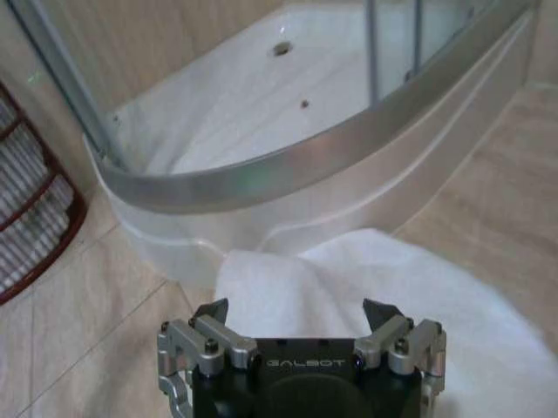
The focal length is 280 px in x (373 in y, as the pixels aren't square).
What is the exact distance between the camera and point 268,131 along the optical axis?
2.078ft

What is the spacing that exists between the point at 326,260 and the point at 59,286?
613 millimetres

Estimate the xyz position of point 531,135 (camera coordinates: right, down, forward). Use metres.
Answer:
(0.473, -0.116, 0.534)

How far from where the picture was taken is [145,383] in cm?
43.8

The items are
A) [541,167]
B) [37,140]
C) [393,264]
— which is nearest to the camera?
[393,264]

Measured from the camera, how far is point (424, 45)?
1.351ft

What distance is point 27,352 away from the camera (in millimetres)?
535

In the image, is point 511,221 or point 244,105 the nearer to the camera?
point 511,221

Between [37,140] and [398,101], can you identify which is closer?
[398,101]

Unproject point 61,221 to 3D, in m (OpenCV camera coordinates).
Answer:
(-0.577, 0.010, 0.737)

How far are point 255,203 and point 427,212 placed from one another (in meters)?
0.309

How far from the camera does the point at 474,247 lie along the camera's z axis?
1.438 ft

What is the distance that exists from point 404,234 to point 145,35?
0.864 meters

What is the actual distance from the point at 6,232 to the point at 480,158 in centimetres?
102.3

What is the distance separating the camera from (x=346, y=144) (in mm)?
422

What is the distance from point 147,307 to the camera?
0.526 metres

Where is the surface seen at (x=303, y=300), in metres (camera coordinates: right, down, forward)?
(0.023, 0.067, 0.301)

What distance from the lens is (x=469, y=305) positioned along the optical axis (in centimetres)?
30.3

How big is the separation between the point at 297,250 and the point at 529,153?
17.50 inches

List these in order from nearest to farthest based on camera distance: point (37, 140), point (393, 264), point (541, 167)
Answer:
point (393, 264)
point (541, 167)
point (37, 140)

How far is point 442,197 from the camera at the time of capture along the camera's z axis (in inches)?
20.37

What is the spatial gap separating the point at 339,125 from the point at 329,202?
9.0 centimetres

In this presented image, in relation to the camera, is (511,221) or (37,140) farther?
(37,140)
